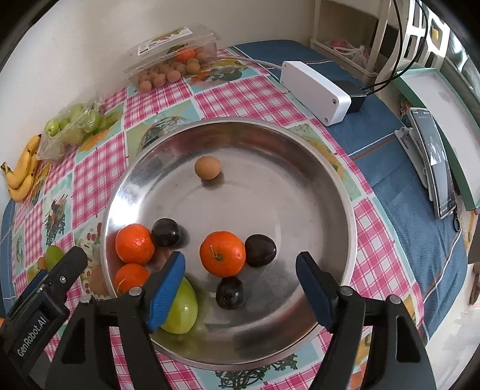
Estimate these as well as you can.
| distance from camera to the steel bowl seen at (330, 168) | 14 cm |
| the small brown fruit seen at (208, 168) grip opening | 3 cm |
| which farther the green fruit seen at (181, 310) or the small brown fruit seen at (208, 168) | the small brown fruit |
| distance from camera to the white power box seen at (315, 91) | 19 cm |
